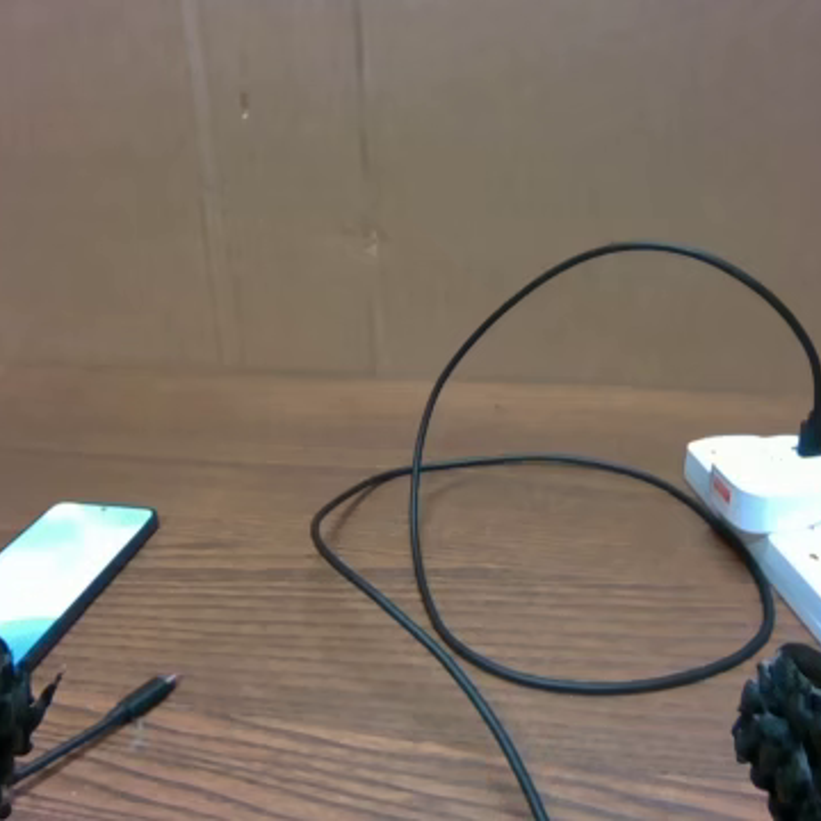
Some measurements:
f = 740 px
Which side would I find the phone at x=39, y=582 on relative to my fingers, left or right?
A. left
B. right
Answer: A. left
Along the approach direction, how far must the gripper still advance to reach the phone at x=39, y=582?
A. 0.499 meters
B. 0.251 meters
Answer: B. 0.251 meters
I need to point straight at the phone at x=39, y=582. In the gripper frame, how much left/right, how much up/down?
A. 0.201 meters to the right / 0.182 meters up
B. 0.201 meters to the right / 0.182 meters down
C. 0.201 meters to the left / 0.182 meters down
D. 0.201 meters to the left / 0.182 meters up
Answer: C. 0.201 meters to the left / 0.182 meters down
